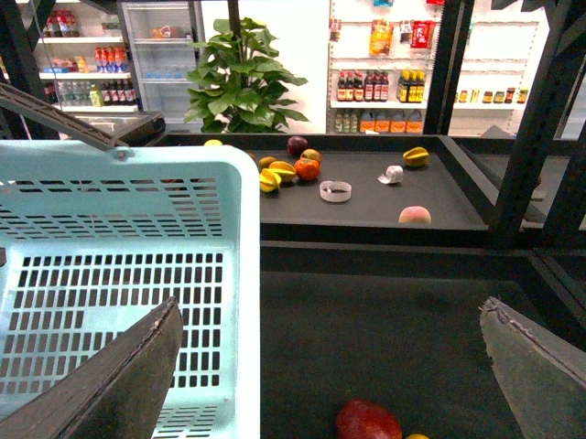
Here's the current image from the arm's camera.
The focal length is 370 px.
To point the jaws dead-on at the red fruit at pixel column 368, row 421, how much should they move horizontally and vertically in the gripper frame? (in centimetres) Use signs: + is left and up.
-8.9, -38.8
Along the gripper's pointing direction, how far is the fingertip plane from the red fruit at pixel column 368, row 421? (in centimetres)
20.3
